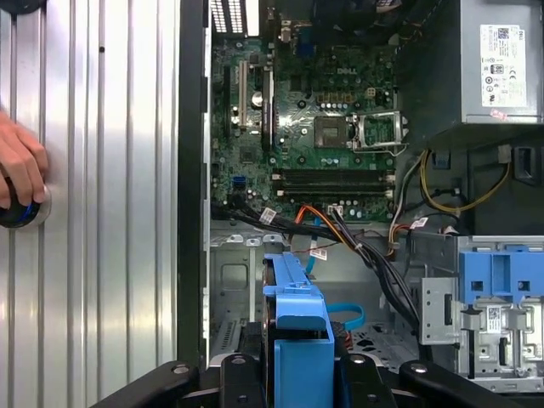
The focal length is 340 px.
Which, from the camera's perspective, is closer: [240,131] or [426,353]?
[426,353]

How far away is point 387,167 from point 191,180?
27.9 cm

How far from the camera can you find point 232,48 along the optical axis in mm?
449

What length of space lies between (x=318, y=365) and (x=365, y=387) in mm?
22

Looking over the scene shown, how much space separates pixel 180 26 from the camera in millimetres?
290

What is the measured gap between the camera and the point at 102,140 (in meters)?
0.46

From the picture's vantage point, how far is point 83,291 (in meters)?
0.45

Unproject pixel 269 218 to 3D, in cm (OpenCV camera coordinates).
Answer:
(-0.1, 1.0, 37.6)

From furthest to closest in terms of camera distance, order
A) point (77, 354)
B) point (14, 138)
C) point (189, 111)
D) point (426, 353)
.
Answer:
point (77, 354) > point (14, 138) > point (426, 353) > point (189, 111)

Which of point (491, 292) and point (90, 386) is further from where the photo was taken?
point (90, 386)

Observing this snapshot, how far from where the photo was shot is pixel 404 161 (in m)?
0.46

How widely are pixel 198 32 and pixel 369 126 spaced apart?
25.6 centimetres

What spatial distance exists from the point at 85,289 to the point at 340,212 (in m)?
0.36

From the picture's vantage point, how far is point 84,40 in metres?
0.46

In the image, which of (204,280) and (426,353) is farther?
(426,353)

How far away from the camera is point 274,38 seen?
44.2cm

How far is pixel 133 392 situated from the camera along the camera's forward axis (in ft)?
0.30

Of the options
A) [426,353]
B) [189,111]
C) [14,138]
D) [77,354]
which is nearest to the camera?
[189,111]

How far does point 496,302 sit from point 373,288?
0.574ft

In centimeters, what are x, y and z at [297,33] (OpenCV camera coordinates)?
(3.5, -22.3, 42.6)

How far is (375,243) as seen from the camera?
456mm

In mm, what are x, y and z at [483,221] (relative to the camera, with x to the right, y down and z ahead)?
(271, 16, 425)

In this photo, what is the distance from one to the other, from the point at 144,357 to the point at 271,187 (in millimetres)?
287
